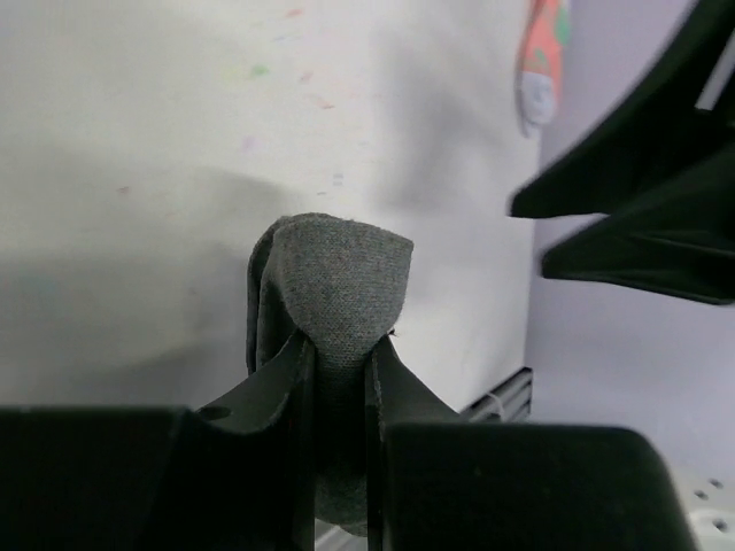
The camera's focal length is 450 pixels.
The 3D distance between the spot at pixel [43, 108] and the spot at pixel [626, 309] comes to 65.3cm.
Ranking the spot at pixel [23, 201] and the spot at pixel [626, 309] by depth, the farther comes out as the spot at pixel [626, 309].
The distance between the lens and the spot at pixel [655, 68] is 19.2cm.
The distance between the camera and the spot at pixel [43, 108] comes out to 12.0cm.
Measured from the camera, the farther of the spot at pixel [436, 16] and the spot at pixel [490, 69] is the spot at pixel [490, 69].
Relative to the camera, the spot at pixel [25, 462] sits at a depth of 3.1cm.
